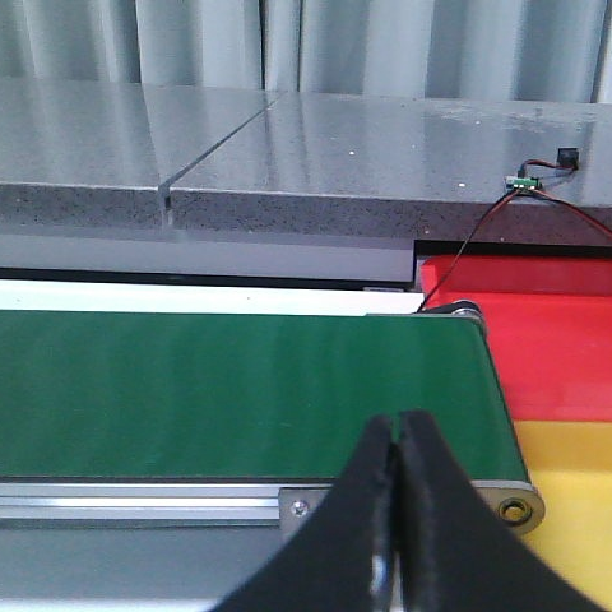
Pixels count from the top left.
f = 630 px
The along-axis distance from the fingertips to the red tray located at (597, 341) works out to 37.5 centimeters.
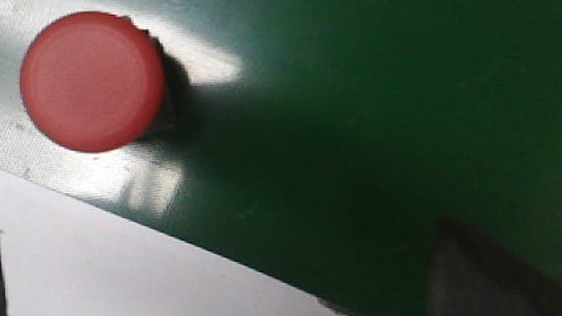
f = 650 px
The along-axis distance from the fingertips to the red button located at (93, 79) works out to 3.4 centimeters.
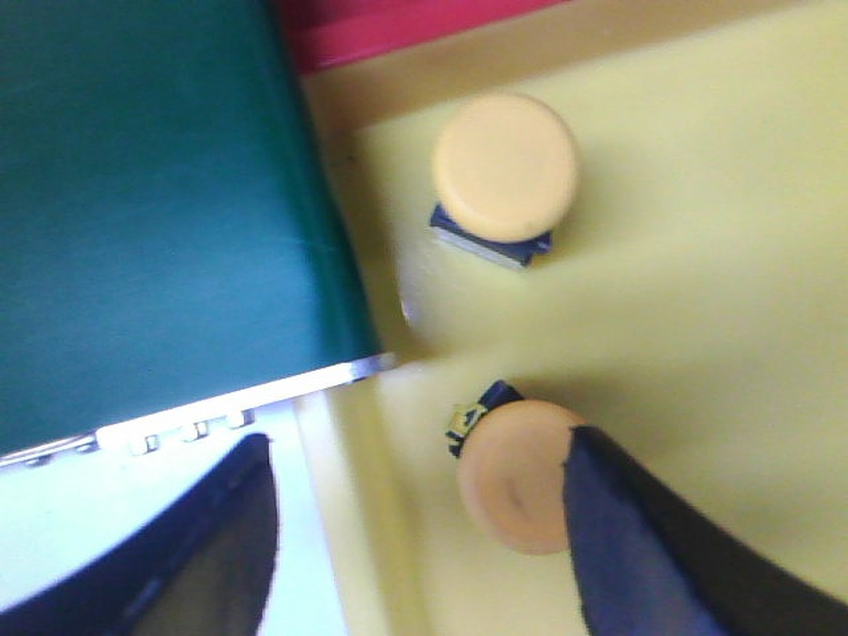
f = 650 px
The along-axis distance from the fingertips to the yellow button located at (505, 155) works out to 7.5 centimeters.
